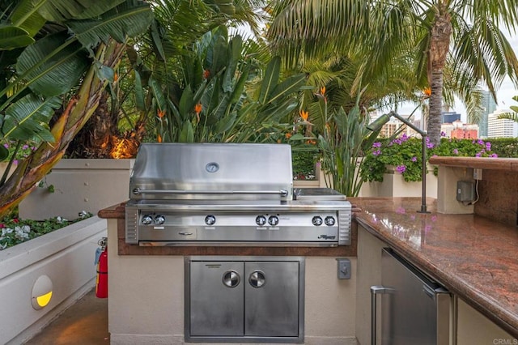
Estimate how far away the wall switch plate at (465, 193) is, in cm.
250.6
